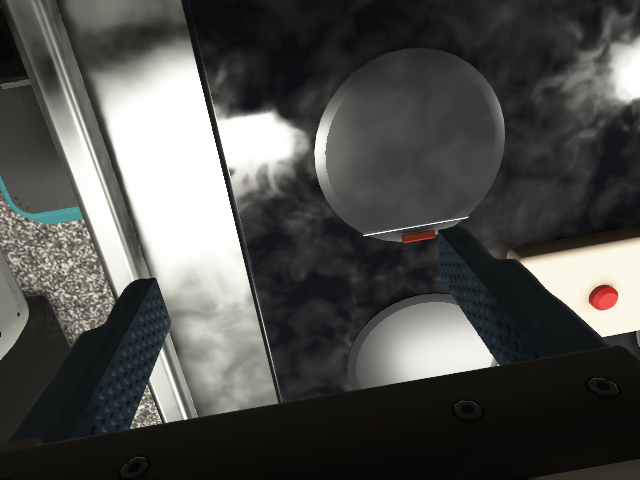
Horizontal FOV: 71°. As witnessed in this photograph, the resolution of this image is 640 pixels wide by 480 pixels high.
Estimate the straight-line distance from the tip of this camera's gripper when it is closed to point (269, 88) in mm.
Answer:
279

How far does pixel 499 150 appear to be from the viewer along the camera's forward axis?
436 millimetres

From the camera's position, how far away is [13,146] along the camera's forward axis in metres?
1.031

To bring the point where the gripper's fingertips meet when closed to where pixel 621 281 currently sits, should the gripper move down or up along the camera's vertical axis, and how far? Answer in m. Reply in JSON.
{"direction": "down", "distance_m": 0.031}

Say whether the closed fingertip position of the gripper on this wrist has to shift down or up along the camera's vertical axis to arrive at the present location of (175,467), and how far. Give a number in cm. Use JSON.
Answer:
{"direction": "down", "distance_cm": 2.0}

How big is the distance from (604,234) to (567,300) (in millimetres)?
81

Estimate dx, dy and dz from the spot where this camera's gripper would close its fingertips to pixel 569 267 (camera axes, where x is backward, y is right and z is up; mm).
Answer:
(-302, 264, -15)

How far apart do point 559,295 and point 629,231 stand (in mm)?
101

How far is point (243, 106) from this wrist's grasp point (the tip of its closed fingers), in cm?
27.9

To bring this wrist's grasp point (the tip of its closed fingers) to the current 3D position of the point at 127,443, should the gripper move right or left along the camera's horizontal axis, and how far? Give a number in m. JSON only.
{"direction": "left", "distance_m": 0.024}

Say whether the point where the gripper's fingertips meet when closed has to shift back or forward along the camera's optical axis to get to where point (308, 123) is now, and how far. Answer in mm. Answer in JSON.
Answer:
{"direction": "forward", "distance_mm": 249}

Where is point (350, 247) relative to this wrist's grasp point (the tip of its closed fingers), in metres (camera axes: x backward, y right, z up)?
(-0.302, 0.038, 0.006)

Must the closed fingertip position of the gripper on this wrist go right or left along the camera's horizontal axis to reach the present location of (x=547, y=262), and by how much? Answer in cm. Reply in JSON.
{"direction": "right", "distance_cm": 23.9}

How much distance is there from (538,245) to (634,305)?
0.129m

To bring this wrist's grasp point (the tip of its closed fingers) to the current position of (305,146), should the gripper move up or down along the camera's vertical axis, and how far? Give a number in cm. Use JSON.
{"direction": "up", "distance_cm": 10.0}

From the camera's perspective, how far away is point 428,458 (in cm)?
6.1

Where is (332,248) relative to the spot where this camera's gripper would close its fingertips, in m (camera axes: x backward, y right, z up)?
(-0.301, 0.019, 0.005)

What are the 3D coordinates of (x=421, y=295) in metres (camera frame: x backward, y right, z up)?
(-0.493, 0.111, -0.061)

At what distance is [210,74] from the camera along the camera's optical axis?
1.273ft

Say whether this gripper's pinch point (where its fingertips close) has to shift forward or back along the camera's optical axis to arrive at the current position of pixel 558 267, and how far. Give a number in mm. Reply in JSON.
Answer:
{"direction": "forward", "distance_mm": 300}
